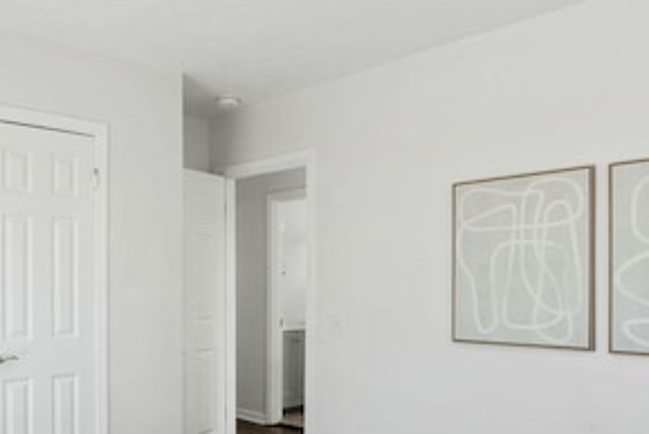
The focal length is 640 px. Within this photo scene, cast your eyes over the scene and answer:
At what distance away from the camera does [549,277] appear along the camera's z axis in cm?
313

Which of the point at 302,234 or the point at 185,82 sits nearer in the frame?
the point at 185,82

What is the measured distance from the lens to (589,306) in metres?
3.01

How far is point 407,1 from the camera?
302 centimetres

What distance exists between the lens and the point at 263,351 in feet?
18.7

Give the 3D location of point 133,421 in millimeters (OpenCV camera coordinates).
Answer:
(-1041, 1118, 3297)

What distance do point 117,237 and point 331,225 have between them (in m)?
1.30

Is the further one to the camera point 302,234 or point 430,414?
point 302,234

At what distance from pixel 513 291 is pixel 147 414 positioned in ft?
6.50

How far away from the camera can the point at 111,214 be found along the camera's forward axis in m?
3.29

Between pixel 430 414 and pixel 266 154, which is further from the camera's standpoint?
pixel 266 154

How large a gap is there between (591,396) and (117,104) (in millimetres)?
2671

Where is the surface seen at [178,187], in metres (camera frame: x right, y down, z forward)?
(-0.86, -0.17, 3.68)

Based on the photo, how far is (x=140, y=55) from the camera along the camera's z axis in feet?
11.1

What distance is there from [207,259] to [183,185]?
0.73 m

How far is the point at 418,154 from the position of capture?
3631 millimetres

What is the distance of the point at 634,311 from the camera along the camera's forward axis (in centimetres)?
290

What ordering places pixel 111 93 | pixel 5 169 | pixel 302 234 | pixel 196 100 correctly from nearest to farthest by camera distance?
1. pixel 5 169
2. pixel 111 93
3. pixel 196 100
4. pixel 302 234

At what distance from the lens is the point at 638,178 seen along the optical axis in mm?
2931

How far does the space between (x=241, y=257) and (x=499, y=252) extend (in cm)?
306

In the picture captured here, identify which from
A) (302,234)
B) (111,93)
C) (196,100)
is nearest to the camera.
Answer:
(111,93)

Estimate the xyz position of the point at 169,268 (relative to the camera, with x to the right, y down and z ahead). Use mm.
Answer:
(-892, 295, 3571)

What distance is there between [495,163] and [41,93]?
2.24 metres
